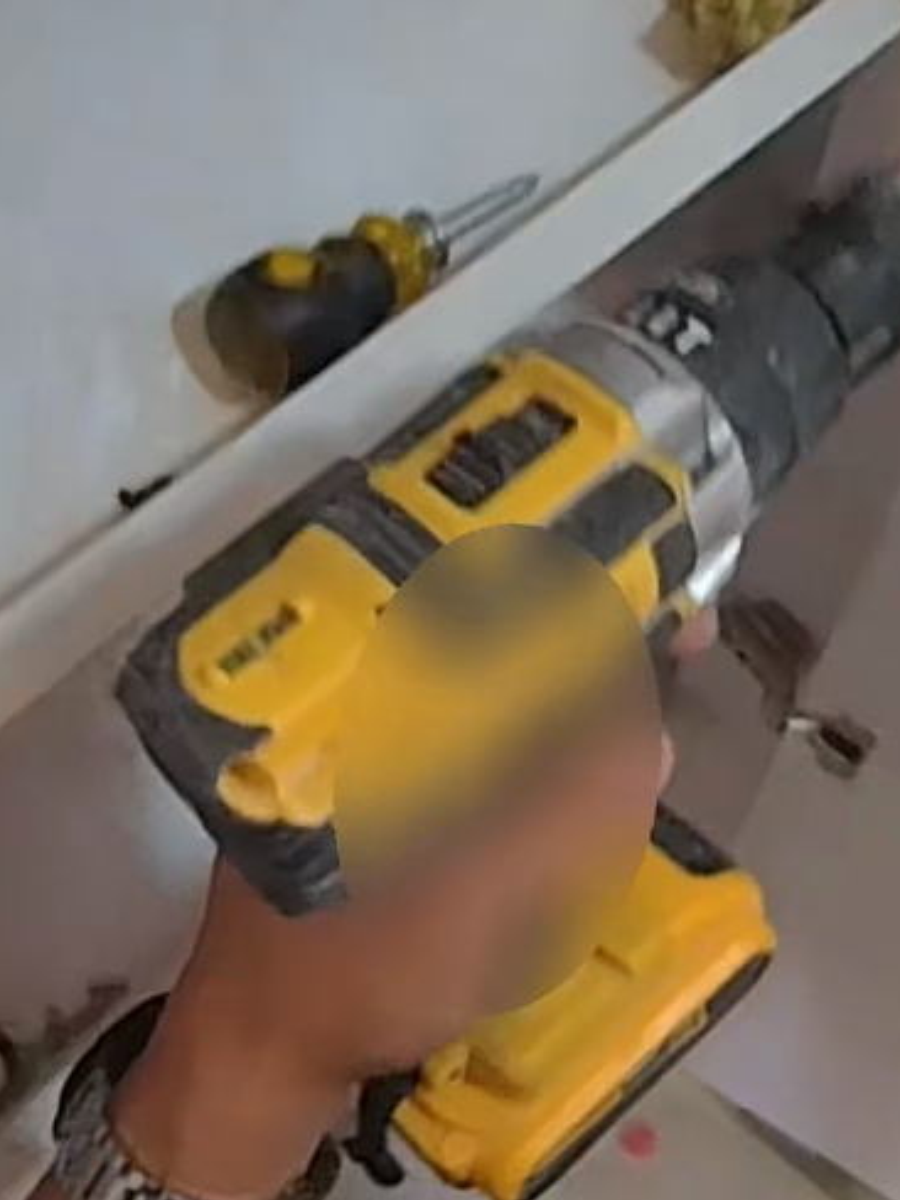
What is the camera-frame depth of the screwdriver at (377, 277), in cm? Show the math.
Edges: (201, 384), (536, 174)
Physical size across the line of sight ≈ 10.4 cm
Size in pixels = sqrt((536 - 201)^2 + (384 - 174)^2) = 395 px
Focal length ≈ 1450 px
Distance = focal length * physical size / size in pixels = 1450 * 10.4 / 395 = 38.2 cm
